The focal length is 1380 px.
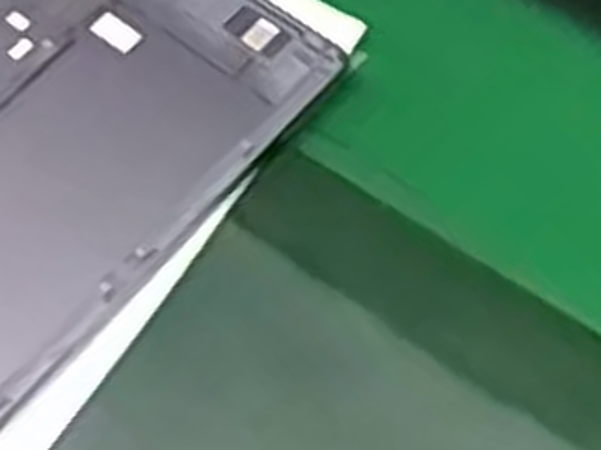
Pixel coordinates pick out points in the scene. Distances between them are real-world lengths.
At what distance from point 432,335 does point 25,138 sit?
7.17 inches

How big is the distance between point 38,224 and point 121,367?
0.07 meters

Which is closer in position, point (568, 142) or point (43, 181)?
point (43, 181)

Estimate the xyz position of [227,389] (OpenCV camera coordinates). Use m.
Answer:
(-0.026, 0.060, 0.502)

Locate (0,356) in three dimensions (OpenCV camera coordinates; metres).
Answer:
(-0.110, 0.048, 0.506)

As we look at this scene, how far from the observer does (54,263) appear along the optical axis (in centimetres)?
52.2

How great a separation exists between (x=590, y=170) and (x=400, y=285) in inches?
8.39

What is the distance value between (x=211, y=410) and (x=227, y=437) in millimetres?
12

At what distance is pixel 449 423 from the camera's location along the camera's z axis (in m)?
0.50

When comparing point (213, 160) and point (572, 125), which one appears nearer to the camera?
point (213, 160)

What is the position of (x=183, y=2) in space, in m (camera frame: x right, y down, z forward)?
(-0.049, -0.094, 0.581)

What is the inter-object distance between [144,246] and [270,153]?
0.06 meters

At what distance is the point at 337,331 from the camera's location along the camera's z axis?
510 millimetres

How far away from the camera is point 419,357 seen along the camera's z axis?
0.51 meters

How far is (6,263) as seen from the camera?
528 millimetres

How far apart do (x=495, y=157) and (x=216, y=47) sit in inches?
8.02

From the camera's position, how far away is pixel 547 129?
70.4 cm

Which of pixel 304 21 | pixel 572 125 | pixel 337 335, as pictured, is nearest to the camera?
pixel 337 335

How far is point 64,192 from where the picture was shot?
0.54 metres

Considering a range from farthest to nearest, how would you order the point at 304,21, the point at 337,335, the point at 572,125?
1. the point at 572,125
2. the point at 304,21
3. the point at 337,335

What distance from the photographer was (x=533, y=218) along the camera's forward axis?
720 mm

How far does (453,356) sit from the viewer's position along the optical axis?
53.4cm
